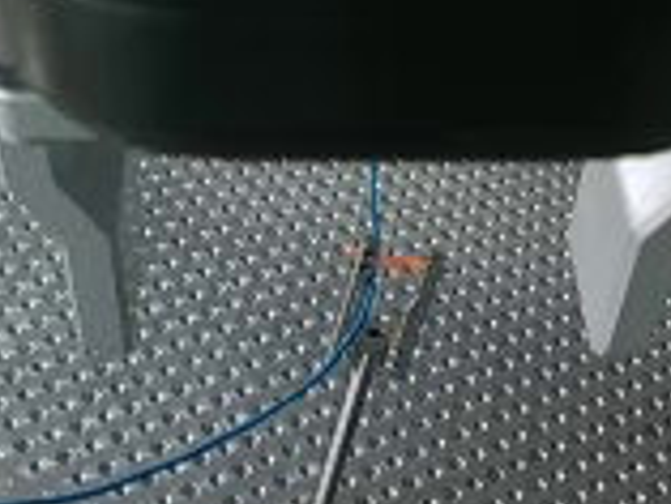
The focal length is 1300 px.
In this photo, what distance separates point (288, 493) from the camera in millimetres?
600

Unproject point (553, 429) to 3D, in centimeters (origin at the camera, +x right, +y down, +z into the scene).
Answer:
(11.1, 9.1, 66.9)

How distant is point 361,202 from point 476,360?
0.14 metres

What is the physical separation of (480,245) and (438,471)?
186 mm

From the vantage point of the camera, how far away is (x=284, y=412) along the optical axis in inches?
25.17

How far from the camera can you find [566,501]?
63.3cm

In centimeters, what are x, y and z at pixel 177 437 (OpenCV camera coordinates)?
(-7.5, 8.8, 61.2)

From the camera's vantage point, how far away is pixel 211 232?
0.73 metres

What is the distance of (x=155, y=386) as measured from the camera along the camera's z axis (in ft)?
2.08

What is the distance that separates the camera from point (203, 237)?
0.73 meters

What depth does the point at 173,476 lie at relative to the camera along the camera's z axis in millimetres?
593

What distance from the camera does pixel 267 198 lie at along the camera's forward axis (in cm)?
76.9

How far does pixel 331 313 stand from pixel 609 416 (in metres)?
0.15

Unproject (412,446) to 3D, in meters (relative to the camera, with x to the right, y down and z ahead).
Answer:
(0.038, 0.096, 0.639)

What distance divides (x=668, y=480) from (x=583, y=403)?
5.8 centimetres

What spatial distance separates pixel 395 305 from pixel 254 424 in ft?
0.39

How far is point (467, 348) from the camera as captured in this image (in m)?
0.70
